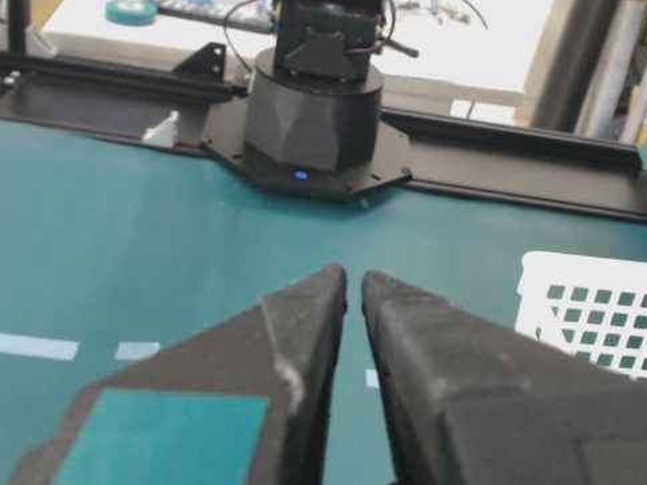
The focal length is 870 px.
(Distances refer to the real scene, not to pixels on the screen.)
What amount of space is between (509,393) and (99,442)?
4.1 centimetres

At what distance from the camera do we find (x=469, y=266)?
74.0cm

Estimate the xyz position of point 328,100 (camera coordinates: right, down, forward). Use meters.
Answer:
(0.004, -0.127, 0.781)

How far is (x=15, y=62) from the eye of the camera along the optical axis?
37.32 inches

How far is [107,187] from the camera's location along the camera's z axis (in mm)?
759

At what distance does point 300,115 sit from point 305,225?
0.105 m

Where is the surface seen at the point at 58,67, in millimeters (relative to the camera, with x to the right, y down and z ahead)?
(-287, -189, 950)

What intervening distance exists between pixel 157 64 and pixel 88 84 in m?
0.377

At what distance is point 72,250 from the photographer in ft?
2.192

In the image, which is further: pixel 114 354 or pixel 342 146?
pixel 342 146

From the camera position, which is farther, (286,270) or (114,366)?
(286,270)

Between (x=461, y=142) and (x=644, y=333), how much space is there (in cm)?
46.5

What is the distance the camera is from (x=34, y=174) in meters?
0.757

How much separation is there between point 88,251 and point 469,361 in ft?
1.977

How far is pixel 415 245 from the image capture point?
2.486ft

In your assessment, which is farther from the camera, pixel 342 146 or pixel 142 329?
pixel 342 146

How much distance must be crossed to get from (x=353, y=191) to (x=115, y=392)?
2.318 feet

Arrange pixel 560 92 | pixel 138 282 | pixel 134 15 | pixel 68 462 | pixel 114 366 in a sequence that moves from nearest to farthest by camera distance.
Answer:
pixel 68 462 < pixel 114 366 < pixel 138 282 < pixel 134 15 < pixel 560 92

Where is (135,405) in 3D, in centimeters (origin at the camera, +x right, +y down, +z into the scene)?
(-1.9, 1.6, 8.6)

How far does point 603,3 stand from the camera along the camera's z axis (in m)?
3.121

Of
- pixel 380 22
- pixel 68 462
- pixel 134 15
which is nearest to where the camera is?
pixel 68 462

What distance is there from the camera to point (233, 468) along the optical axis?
0.257ft

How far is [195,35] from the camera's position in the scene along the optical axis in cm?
135.5
